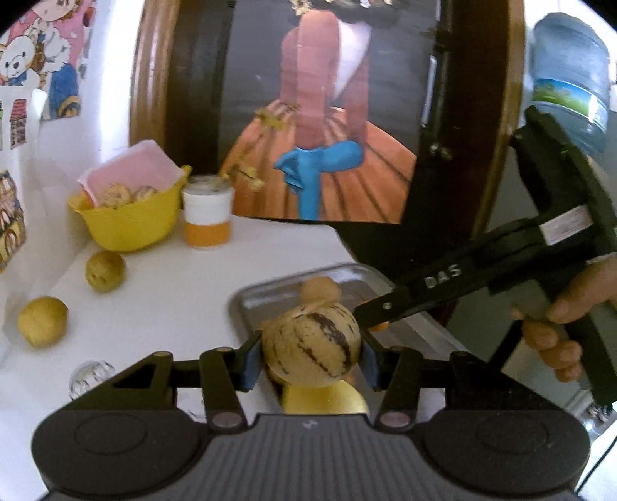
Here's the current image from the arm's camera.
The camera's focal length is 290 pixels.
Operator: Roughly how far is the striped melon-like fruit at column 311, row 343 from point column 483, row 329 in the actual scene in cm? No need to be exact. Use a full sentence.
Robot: The direct distance between the striped melon-like fruit at column 311, row 343 and point column 483, row 329 works out to 81 cm.
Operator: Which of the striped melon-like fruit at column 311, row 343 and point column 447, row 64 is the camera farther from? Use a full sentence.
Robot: Between the striped melon-like fruit at column 311, row 343 and point column 447, row 64, the object deeper in the scene is point column 447, row 64.
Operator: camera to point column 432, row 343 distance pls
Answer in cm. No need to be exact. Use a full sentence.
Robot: Point column 432, row 343 lies at roughly 28 cm from the camera.
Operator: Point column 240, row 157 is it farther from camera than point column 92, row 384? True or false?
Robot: True.
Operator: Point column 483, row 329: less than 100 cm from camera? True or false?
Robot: True.
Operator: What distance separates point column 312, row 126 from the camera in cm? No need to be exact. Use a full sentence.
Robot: The depth of point column 312, row 126 is 72 cm.
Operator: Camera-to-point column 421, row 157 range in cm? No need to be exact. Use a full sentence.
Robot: Measured from the camera, point column 421, row 157 is 83 cm away.
